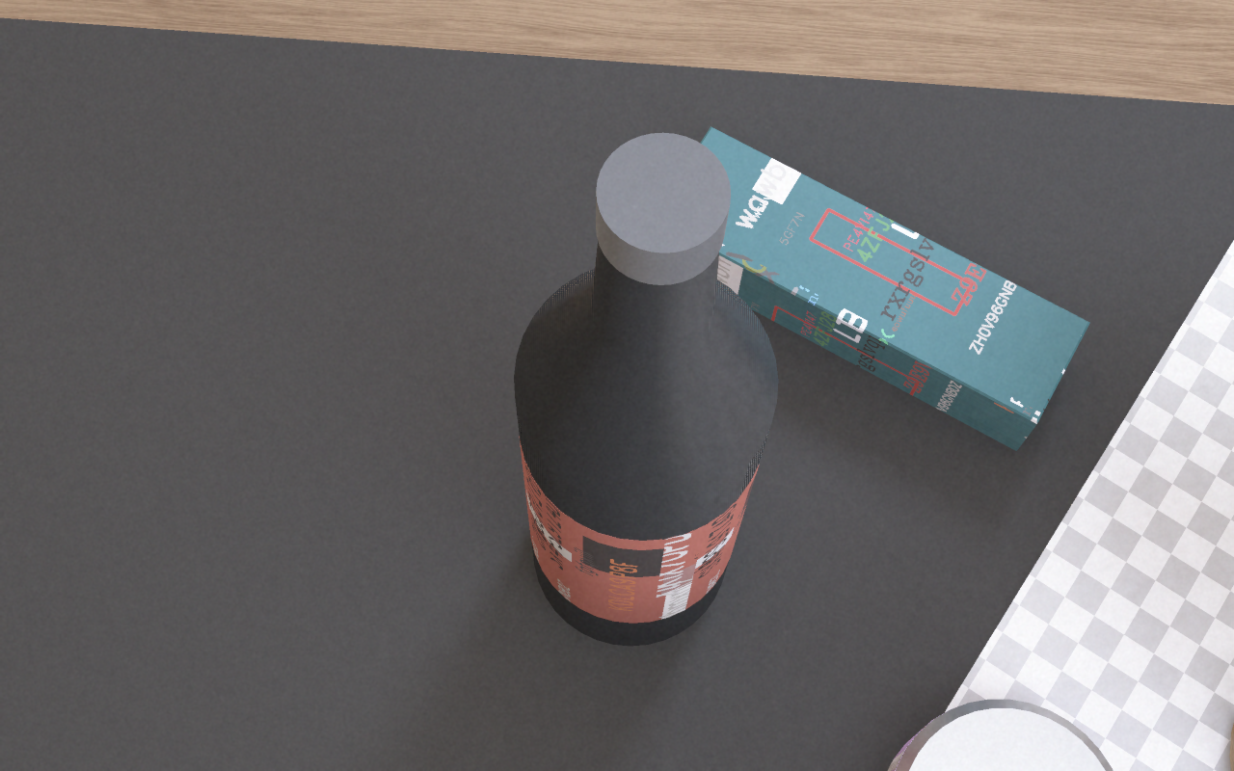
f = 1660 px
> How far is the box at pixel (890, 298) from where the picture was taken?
25.7 in
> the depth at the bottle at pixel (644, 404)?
17.0 in
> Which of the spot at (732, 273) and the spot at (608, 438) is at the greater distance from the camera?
the spot at (732, 273)
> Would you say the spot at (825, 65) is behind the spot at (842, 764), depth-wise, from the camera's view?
yes
